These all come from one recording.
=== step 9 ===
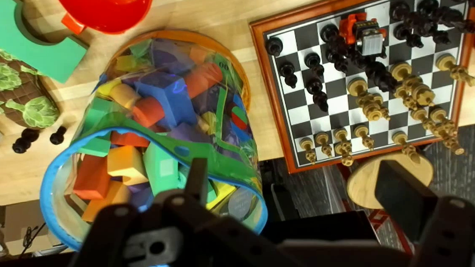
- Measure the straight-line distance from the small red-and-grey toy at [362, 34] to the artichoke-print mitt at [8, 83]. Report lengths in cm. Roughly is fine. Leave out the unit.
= 61
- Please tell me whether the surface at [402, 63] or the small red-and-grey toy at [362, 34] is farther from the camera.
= surface at [402, 63]
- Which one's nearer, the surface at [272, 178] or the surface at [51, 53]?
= surface at [51, 53]
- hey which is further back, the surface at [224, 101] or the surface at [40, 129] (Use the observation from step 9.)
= surface at [40, 129]
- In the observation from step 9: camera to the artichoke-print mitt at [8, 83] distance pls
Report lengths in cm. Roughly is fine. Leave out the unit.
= 56
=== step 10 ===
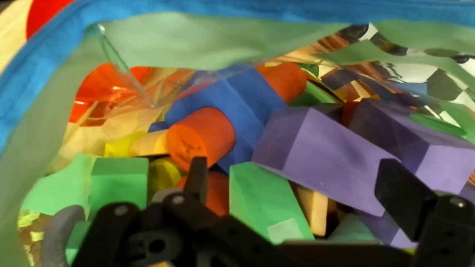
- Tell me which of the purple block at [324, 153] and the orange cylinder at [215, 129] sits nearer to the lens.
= purple block
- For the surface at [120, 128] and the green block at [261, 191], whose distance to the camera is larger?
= surface at [120, 128]
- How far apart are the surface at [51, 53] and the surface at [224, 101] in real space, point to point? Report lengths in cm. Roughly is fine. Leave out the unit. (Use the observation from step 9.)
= 30
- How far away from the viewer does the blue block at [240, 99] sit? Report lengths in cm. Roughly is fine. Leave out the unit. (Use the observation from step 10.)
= 20
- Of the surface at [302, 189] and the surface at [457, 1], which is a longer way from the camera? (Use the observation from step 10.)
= surface at [302, 189]
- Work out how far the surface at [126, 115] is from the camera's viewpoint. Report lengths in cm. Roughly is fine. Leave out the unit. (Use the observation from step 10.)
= 39
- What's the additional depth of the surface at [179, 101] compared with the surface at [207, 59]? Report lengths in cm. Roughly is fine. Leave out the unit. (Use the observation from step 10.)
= 10
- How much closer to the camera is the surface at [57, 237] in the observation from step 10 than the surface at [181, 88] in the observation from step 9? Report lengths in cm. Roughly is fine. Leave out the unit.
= 26
